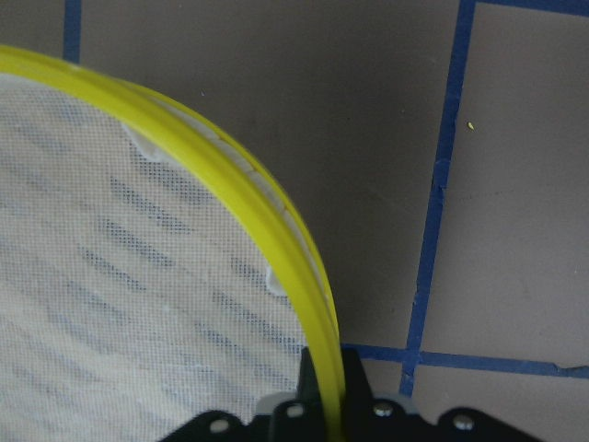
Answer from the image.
(1) Find the depth of the spot at pixel (194,386). (Unit: millimeters)
Solution: 161
(2) The spot at pixel (194,386) and the spot at pixel (386,201): distance (millimeters)?
Solution: 170
(3) I need to know if the spot at pixel (361,211) is closer than 150mm to the camera.
Solution: No
(4) Can you estimate how far the spot at pixel (227,127) is from the spot at pixel (9,191) (millimeters)?
Solution: 140
(5) depth from camera for the spot at pixel (9,191)
(Unit: millimeters)
Solution: 152
(6) What is the depth value of the spot at pixel (312,68) (millimeters)?
Solution: 264
(7) Calculate the distance from the spot at pixel (361,211) to the spot at pixel (312,68). (Unit: millimeters)
Solution: 95
(8) Depth to the spot at pixel (359,72), please. (Unit: millimeters)
Solution: 265
